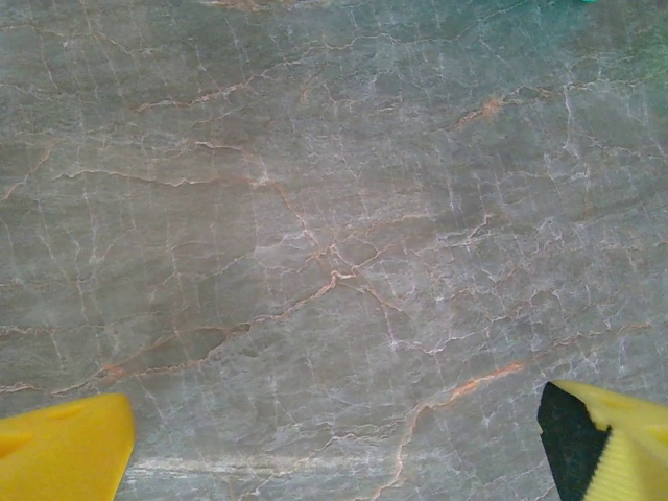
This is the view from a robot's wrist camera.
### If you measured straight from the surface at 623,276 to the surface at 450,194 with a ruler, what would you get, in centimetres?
around 14.4 centimetres

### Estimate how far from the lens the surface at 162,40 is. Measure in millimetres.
around 217 millimetres

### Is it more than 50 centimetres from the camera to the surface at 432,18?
no

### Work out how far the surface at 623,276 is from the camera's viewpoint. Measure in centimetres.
around 28.4 centimetres

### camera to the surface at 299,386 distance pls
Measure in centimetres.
around 22.4 centimetres

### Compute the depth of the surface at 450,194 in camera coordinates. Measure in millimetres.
around 254 millimetres

